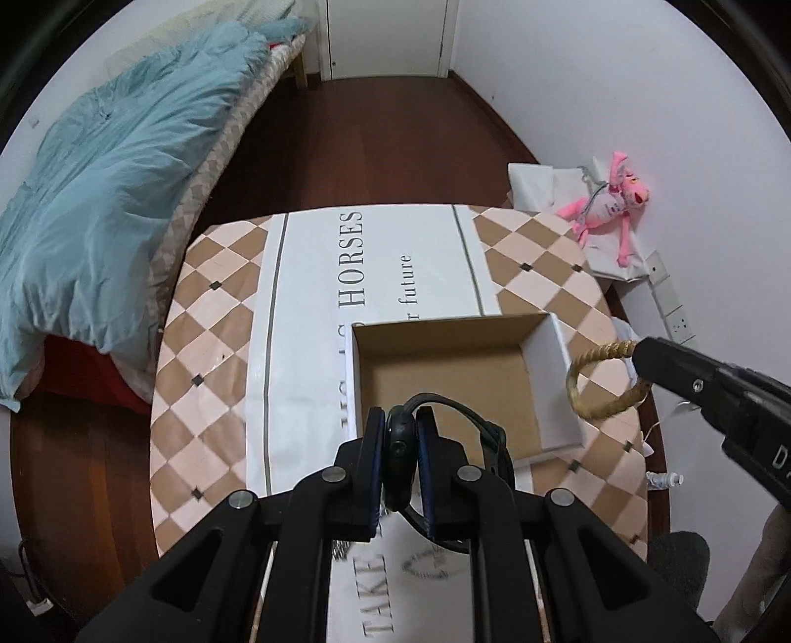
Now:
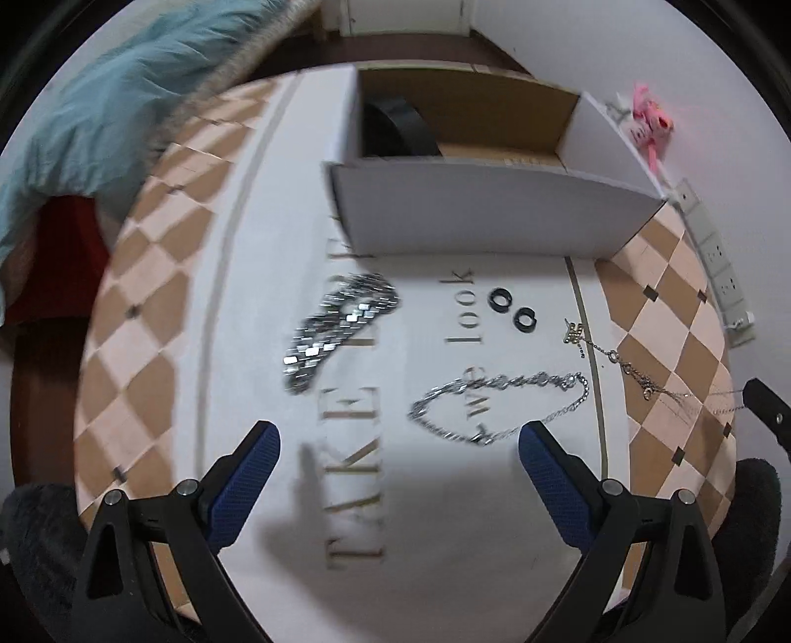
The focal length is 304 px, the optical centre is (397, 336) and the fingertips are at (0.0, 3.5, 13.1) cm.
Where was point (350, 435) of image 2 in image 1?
[371, 579]
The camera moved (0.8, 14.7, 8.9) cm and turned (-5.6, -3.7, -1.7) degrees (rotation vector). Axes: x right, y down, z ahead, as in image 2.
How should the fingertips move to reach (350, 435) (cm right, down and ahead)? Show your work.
Same point in image 1: (371, 579)
Lens distortion: too large to triangulate
Estimated depth ≈ 14.0 cm
Right of the camera ≈ -2.2 cm
Down from the camera ≈ 4.8 cm
Offset = (right, down, depth) - fingertips = (-2.2, 4.8, 14.0) - (0.0, 3.5, 13.1) = (-2.2, 1.3, 0.9) cm
Between the fingers? maybe
